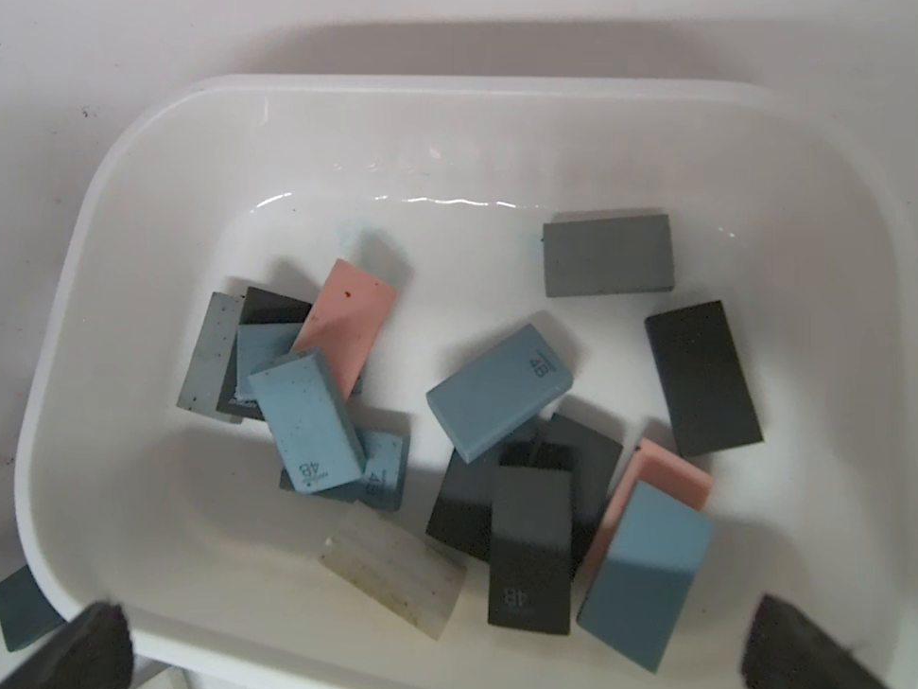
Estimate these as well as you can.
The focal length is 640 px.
What lateral offset separates the shallow white storage box at (x=466, y=105) from the gripper's fingertips (cm)?
=> Right 0.9 cm
Lateral shift needed to align the end effector with the teal eraser at (x=26, y=607)?
[1] left 15.7 cm
[2] right 15.7 cm
=> 1
Does the hand have to go higher or lower in its camera image to point at the shallow white storage box at (x=466, y=105)?
[1] down
[2] up
=> 2
